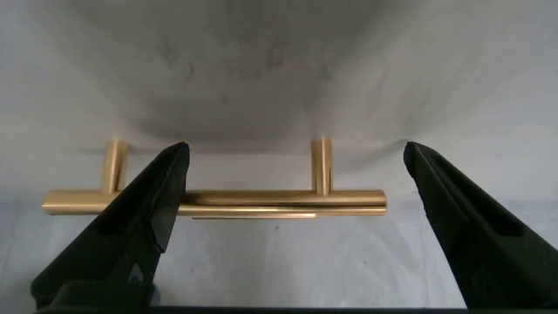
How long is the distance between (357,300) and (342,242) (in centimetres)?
9.8

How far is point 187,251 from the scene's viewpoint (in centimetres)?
48.2

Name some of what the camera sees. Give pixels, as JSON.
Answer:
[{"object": "gold handle", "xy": [218, 201]}]

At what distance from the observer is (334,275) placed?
0.481 m

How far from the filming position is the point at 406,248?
49.3 cm

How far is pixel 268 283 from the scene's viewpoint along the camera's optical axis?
47.7cm

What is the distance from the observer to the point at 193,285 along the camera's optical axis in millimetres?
473

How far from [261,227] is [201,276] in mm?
128

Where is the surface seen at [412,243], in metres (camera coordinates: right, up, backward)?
(0.239, -0.152, -0.494)

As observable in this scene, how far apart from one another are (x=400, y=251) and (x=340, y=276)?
0.114m

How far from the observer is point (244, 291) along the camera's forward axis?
0.476 metres

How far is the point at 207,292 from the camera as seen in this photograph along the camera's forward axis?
1.550ft

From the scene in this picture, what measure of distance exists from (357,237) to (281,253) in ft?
0.443

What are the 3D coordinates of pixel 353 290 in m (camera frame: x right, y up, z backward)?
(0.131, -0.226, -0.478)

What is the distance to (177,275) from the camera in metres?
0.476
